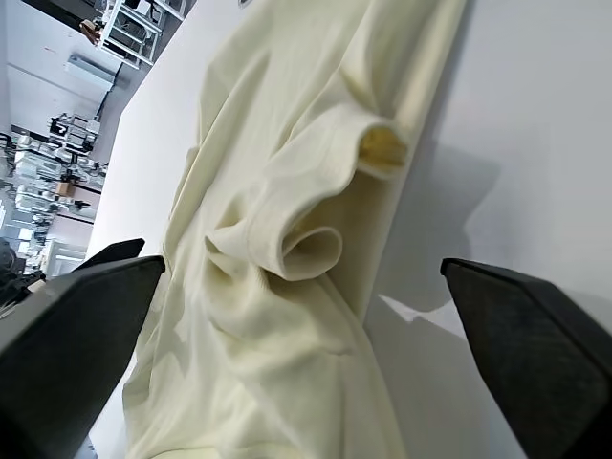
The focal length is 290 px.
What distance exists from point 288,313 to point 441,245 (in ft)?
0.210

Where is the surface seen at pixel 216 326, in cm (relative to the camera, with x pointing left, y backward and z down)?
(3.6, -11.8, 3.3)

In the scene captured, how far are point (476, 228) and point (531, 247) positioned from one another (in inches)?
0.68

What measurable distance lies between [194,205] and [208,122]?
0.093 metres

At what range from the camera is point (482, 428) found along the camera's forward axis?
3.52 inches

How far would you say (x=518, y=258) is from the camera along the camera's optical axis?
9.4cm

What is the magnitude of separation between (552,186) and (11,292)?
0.348 meters

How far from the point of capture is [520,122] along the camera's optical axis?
0.334 ft

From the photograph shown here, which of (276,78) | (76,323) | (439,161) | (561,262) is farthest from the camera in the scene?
(276,78)

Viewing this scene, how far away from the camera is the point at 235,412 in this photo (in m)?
0.136

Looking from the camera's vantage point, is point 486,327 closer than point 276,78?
Yes

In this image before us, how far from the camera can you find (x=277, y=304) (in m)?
0.097

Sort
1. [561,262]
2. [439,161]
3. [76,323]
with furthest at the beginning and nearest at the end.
1. [439,161]
2. [561,262]
3. [76,323]

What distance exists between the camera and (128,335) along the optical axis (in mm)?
80

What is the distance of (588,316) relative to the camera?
0.179ft

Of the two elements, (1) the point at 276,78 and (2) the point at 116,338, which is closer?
(2) the point at 116,338

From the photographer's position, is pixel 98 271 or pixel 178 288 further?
pixel 178 288

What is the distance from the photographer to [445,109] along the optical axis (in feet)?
0.405

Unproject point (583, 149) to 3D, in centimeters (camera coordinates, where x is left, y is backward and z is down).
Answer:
(-8.4, -8.7, -2.9)

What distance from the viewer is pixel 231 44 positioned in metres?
0.300

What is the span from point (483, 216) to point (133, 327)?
0.119 m

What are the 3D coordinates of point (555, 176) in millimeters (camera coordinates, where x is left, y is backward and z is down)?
(-79, -91, -22)

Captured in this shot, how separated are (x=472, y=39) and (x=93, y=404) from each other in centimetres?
18.0
